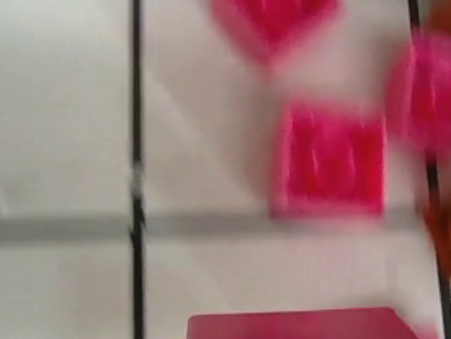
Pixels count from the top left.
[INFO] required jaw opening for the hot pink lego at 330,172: 33 mm.
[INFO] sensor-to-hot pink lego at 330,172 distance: 196 mm.
